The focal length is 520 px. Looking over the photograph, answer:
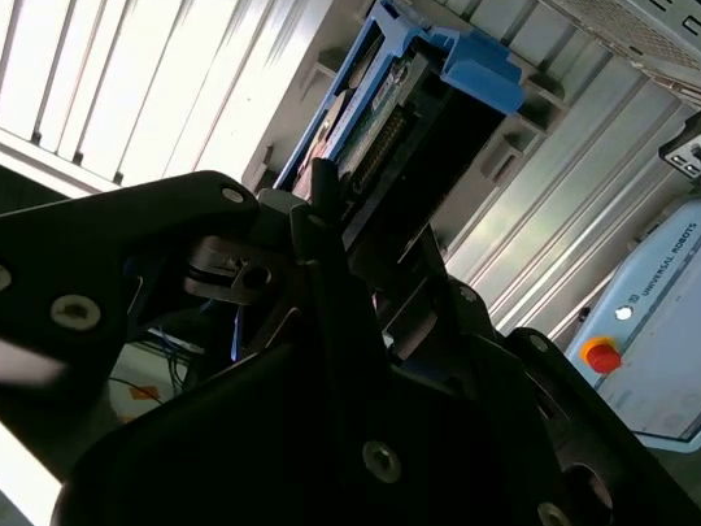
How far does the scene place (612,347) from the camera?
52.5 cm

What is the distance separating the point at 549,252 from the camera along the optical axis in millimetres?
524

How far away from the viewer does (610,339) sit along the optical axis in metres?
0.529

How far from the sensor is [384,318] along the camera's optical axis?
136 mm

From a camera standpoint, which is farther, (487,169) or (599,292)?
(599,292)

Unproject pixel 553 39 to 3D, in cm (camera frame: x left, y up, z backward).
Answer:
(-16.4, 18.1, -41.8)

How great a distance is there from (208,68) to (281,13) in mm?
76

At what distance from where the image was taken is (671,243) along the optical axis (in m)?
0.473

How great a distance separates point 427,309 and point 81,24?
0.420 meters

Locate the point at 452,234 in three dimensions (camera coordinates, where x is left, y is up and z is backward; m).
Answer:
(-0.098, 0.028, -0.501)

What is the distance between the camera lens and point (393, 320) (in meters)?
0.134

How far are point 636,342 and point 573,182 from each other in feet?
0.607

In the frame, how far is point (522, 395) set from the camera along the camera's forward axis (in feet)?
0.310

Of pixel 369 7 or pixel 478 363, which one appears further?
pixel 369 7

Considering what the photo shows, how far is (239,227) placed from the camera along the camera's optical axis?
0.354ft

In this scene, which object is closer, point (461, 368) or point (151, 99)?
point (461, 368)

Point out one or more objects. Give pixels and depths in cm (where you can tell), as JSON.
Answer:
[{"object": "control pendant", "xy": [676, 318], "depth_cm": 52.8}, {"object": "disk", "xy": [371, 138]}]

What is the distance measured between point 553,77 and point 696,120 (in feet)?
0.434
